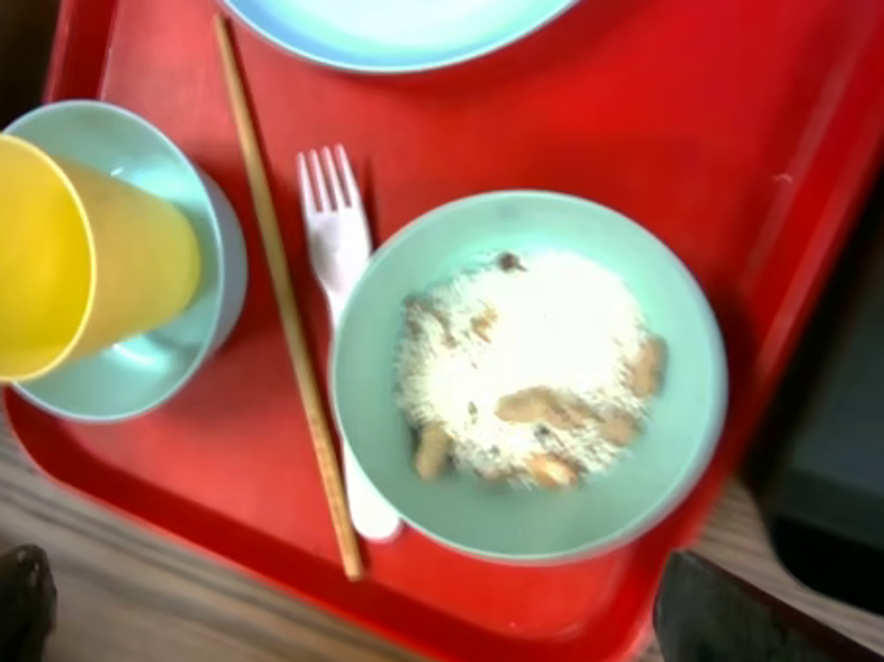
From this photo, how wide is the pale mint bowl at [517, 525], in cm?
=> 12.6 centimetres
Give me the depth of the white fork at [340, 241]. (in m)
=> 0.248 metres
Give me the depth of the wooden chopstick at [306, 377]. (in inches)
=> 10.3 inches
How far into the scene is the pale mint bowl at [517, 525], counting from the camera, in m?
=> 0.227 metres
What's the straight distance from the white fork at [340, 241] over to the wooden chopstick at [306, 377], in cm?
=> 5.7 centimetres
